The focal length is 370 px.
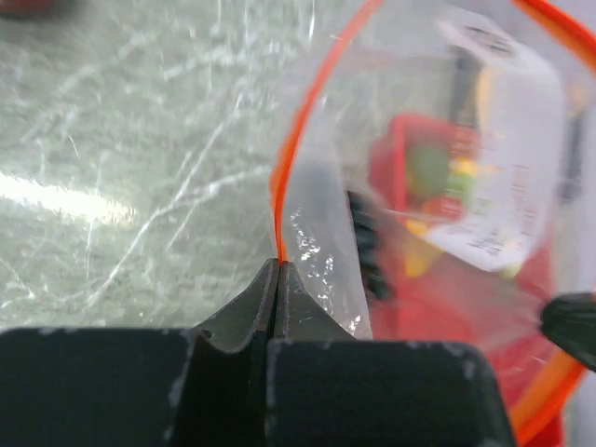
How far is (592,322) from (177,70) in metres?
0.416

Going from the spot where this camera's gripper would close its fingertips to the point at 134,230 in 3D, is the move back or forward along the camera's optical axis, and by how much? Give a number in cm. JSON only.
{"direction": "forward", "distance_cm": 21.4}

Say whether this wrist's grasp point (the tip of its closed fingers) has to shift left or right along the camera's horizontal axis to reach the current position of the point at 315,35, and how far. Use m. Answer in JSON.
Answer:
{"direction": "right", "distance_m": 0.031}

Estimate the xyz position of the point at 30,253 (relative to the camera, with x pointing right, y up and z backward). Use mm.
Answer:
(-239, -25, -323)

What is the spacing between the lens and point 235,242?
16.05 inches

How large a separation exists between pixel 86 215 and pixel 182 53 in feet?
0.674

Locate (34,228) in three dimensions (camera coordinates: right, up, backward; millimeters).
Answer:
(-237, -2, -327)

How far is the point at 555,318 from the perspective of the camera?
4.97 inches

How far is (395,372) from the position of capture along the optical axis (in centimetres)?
3.1

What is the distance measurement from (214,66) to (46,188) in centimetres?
22.0

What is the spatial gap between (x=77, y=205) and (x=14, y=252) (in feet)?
0.213

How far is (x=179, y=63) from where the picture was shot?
40.2cm

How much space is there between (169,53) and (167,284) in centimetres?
25.1

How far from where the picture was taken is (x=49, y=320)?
32.4cm

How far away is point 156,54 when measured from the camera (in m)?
0.392

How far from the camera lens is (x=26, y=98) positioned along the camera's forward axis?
335mm

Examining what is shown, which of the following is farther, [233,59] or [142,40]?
[233,59]

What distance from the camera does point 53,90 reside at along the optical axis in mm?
345

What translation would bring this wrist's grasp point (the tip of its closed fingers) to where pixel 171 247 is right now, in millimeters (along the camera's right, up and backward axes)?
(-124, -4, -228)

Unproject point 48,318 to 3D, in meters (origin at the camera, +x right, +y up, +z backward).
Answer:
(-0.223, -0.084, -0.324)

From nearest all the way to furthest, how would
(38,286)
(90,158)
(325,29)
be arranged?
(38,286) < (90,158) < (325,29)

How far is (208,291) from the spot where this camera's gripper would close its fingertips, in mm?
260

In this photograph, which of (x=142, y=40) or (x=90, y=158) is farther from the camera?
(x=142, y=40)

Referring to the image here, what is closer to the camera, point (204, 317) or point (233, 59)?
point (204, 317)

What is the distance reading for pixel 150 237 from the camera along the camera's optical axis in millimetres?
369

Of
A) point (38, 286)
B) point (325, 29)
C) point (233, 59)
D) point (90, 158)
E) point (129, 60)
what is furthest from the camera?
point (325, 29)

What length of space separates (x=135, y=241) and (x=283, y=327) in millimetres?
321
